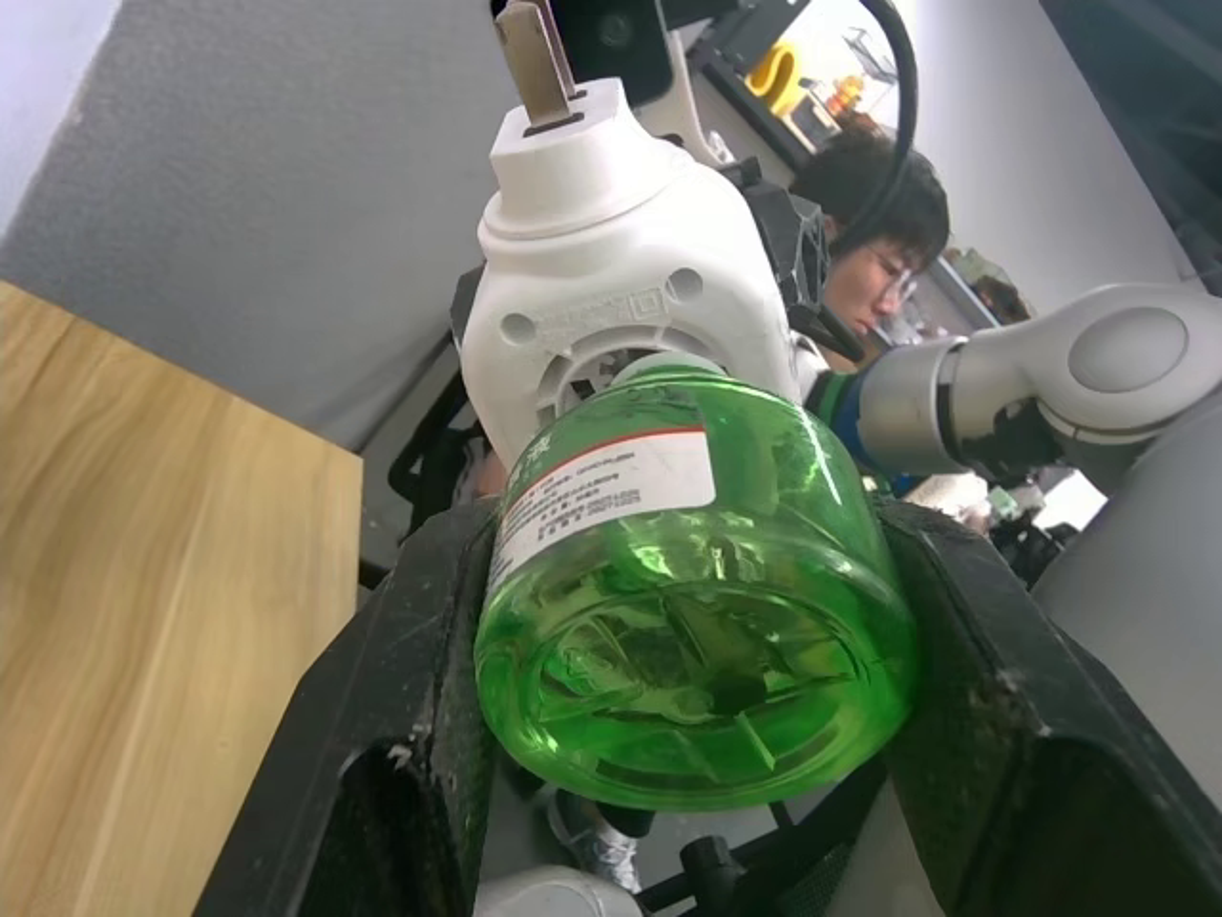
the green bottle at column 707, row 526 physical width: 4.0 cm
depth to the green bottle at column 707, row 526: 6.5 cm
